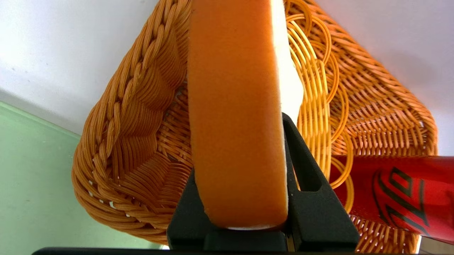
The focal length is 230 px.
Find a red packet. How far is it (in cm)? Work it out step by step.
Position in the image: (393, 194)
Opposite edges: (401, 157), (401, 229)
Size in pixels = 229 - 157 = 72 px
Actual size ≈ 5.1 cm
Depth = focal length * actual size / size in pixels = 230 * 5.1 / 72 = 16.3 cm
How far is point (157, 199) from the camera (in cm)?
13.9
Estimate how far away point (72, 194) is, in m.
0.179
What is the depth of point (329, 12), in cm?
18.6
